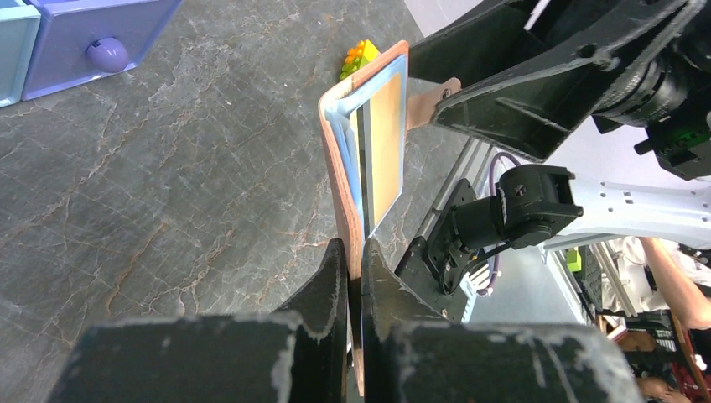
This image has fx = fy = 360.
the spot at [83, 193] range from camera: 202 mm
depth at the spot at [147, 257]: 216 mm
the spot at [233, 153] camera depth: 282 mm
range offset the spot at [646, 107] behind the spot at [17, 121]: 56 mm
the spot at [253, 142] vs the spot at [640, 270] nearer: The spot at [253, 142]
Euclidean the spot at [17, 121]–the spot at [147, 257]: 97 mm
